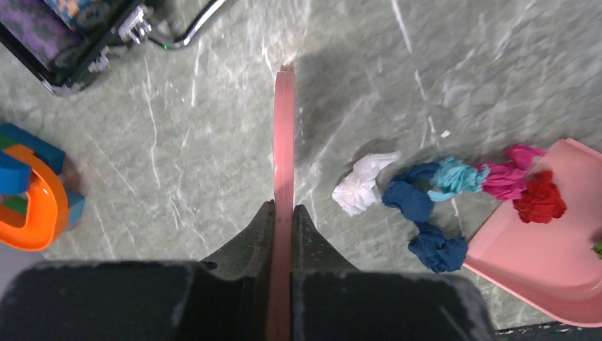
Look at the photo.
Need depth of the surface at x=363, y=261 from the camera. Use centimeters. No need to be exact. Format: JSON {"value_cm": 34}
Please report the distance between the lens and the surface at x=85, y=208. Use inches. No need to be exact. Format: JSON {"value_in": 14}
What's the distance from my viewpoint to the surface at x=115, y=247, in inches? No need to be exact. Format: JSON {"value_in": 15}
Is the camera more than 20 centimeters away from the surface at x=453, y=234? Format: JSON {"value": true}
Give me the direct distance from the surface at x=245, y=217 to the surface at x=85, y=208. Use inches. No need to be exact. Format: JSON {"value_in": 8}
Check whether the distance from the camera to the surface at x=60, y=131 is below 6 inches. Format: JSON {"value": false}
